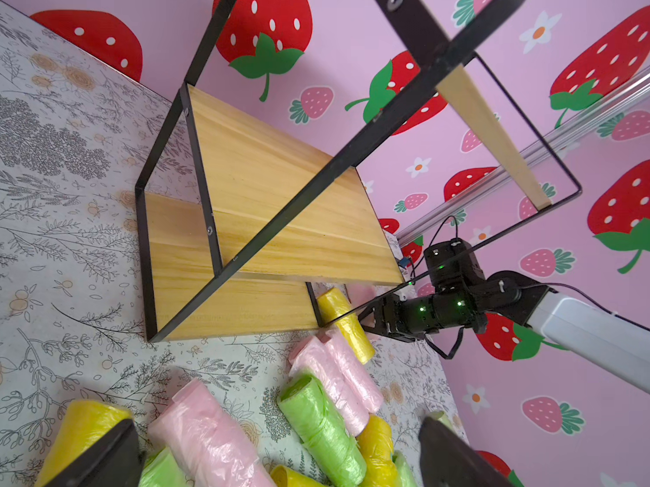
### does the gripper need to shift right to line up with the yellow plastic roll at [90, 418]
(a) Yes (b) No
b

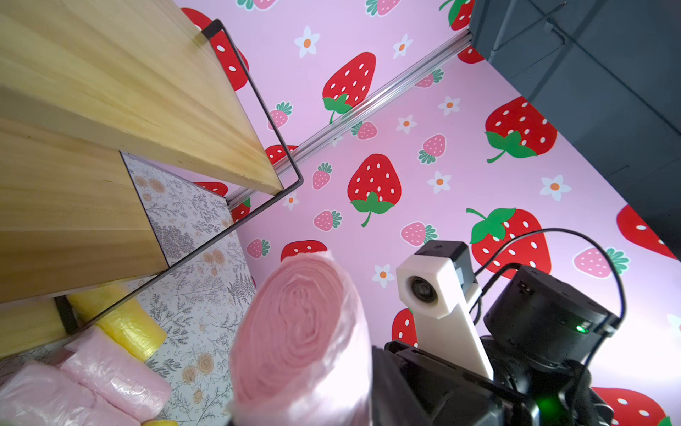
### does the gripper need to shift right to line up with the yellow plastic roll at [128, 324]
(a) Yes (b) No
b

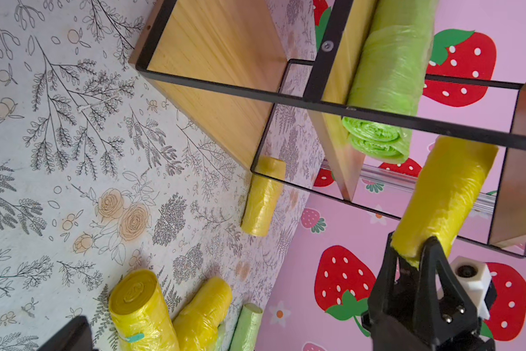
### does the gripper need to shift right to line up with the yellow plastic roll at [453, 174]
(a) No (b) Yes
b

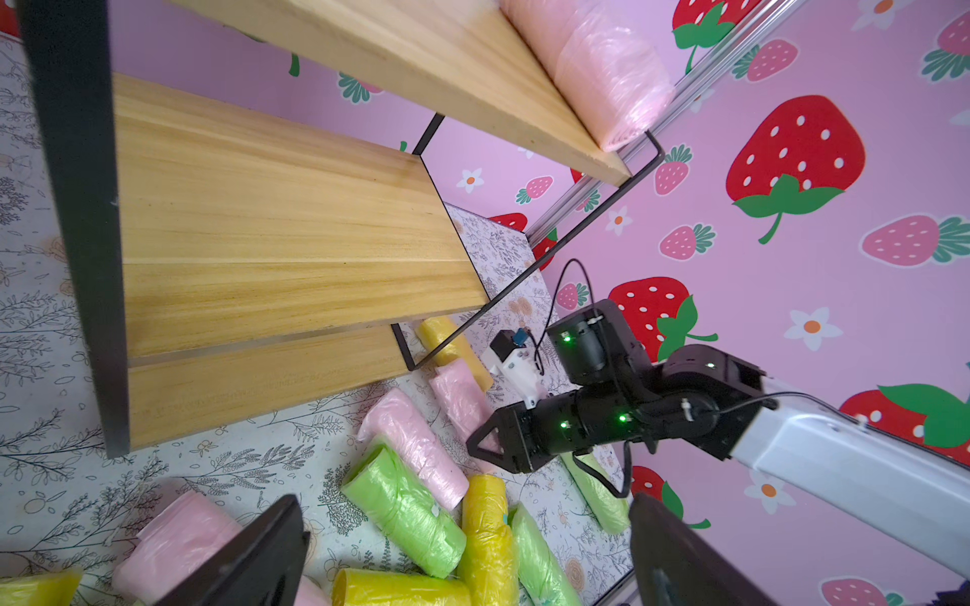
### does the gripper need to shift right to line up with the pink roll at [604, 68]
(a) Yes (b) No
a

